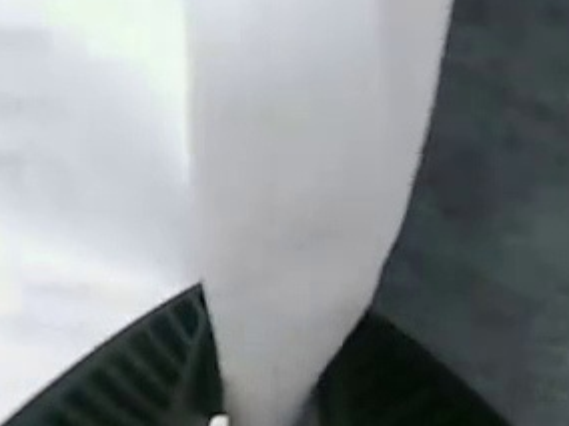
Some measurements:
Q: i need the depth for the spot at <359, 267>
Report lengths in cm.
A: 13.0 cm.
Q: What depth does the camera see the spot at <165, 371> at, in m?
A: 0.112 m.
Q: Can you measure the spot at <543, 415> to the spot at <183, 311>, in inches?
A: 2.7 in.
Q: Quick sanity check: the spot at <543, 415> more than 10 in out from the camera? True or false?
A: False.
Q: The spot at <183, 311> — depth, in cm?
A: 12.3 cm.
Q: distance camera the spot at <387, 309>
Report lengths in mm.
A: 146 mm.
